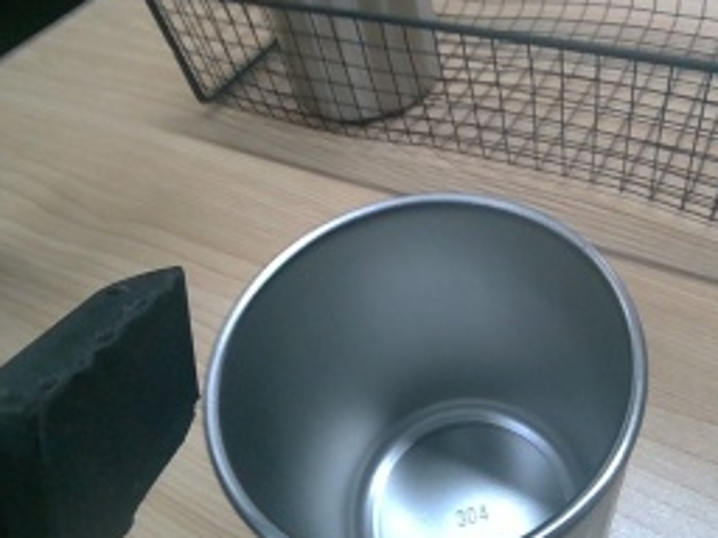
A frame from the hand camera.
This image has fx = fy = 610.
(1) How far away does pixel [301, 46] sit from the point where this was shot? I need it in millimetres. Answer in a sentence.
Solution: The z-distance from the camera to pixel [301, 46] is 315 millimetres.
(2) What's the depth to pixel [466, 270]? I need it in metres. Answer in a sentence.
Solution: The range from the camera to pixel [466, 270] is 0.161 metres.
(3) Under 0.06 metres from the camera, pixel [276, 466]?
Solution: No
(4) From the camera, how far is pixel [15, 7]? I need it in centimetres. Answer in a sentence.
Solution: Relative to the camera, pixel [15, 7] sits at a depth of 69.1 centimetres.
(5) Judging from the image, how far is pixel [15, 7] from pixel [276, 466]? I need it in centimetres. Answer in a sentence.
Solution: As the crow flies, pixel [15, 7] to pixel [276, 466] is 72.5 centimetres.
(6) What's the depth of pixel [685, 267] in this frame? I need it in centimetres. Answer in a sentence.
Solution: Along the camera's viewing axis, pixel [685, 267] is 23.1 centimetres out.
